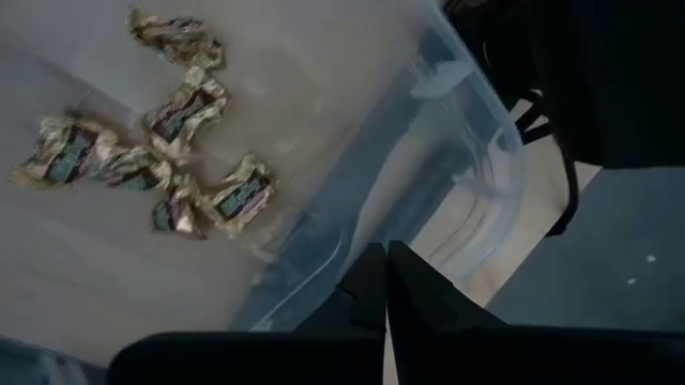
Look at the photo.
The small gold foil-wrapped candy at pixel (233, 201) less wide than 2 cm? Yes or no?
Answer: no
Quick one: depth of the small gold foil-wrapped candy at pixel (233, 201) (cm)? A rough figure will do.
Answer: Approximately 24 cm.
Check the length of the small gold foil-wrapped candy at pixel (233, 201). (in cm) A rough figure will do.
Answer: Maybe 5 cm.
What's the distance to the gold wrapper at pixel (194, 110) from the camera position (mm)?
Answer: I'd say 216 mm.
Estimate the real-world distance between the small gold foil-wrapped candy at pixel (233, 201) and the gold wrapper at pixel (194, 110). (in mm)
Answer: Approximately 64 mm.
